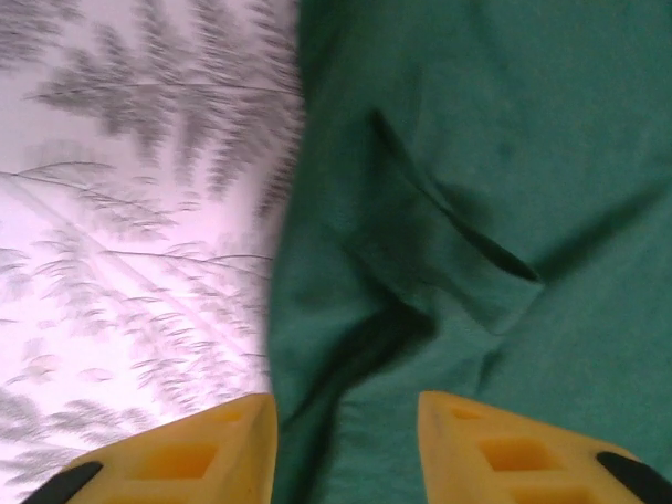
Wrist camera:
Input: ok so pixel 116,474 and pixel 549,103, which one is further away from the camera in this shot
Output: pixel 549,103
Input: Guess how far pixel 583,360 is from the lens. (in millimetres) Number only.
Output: 213
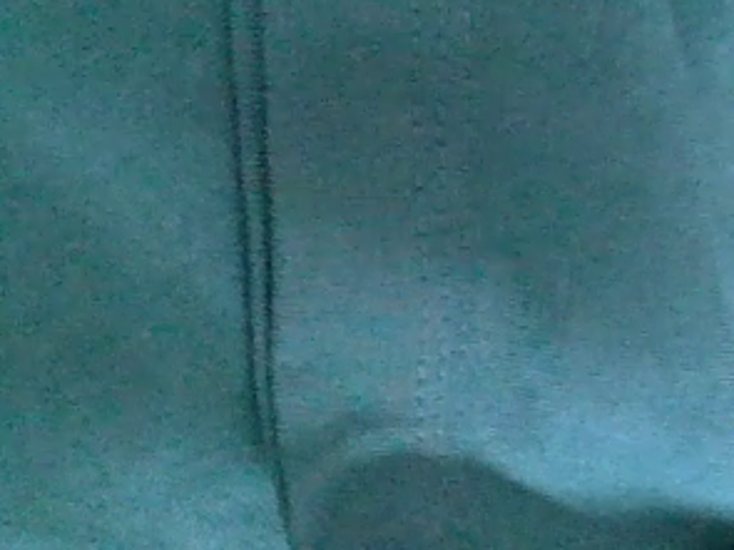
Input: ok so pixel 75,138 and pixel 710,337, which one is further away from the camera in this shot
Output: pixel 710,337
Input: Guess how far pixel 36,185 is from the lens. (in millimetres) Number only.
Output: 114
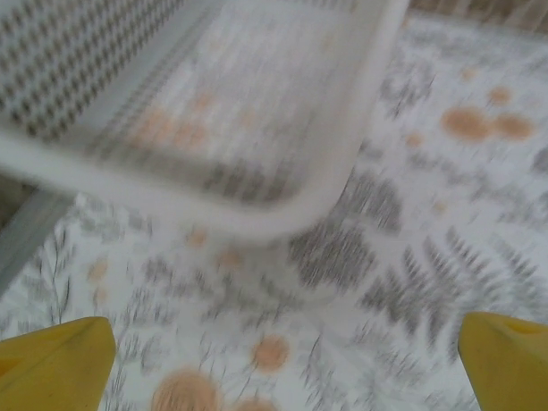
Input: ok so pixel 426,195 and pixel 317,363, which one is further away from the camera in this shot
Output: pixel 426,195
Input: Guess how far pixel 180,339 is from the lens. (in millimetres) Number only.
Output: 214
